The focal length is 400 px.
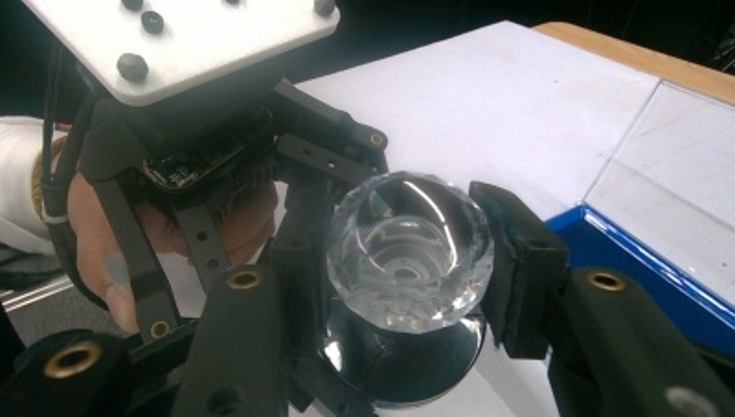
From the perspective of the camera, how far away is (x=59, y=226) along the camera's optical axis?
6.84 inches

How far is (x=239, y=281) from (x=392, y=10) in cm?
118.4

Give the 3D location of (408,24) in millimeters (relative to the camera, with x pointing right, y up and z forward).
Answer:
(122, 541, 1167)

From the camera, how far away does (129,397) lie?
0.198 feet

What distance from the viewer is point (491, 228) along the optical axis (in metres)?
0.088

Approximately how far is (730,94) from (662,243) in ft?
0.863

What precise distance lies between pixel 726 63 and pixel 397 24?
127.1cm

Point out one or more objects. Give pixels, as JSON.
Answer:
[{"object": "clear faceted knob", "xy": [408, 250]}]

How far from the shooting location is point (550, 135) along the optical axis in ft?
1.120

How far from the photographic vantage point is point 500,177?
1.001 feet

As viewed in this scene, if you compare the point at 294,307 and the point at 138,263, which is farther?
the point at 138,263

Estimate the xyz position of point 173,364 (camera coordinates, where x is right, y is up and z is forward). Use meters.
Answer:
(-0.033, -0.026, 0.067)

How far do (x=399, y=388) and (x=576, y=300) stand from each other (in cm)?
4.4

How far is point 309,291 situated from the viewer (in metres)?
0.077

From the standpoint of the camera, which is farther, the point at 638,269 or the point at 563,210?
the point at 563,210

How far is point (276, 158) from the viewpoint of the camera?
0.148 meters

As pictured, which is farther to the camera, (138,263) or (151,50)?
(138,263)

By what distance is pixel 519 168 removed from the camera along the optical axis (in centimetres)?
31.2
